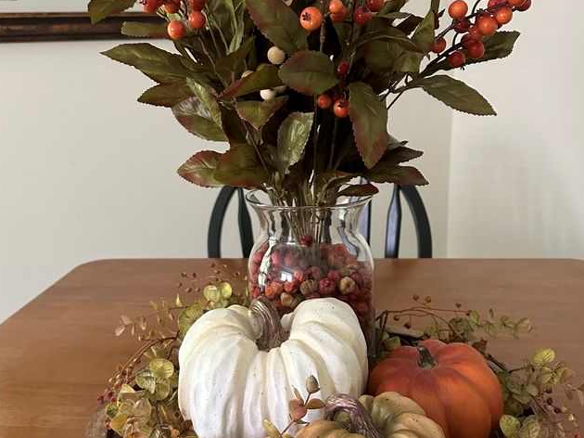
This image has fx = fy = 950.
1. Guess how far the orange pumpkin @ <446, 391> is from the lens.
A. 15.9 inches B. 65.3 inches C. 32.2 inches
C. 32.2 inches
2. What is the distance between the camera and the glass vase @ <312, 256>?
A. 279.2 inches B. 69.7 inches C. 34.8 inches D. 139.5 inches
C. 34.8 inches
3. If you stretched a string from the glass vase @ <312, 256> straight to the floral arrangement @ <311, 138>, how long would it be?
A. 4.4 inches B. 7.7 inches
A. 4.4 inches
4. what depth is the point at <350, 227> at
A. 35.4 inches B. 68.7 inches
A. 35.4 inches
